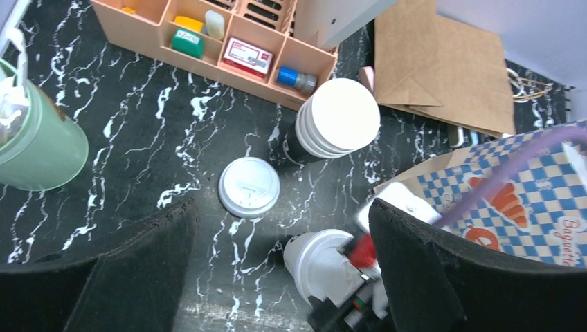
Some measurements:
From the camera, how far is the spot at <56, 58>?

It's about 413 millimeters away.

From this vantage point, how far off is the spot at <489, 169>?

Roughly 343 millimeters.

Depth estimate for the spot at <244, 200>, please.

Around 418 millimeters.

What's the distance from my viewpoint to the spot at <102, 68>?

That's 429 millimeters.

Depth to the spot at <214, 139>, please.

The spot at <214, 139> sits about 459 millimeters away.

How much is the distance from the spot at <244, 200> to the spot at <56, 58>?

roughly 330 millimeters

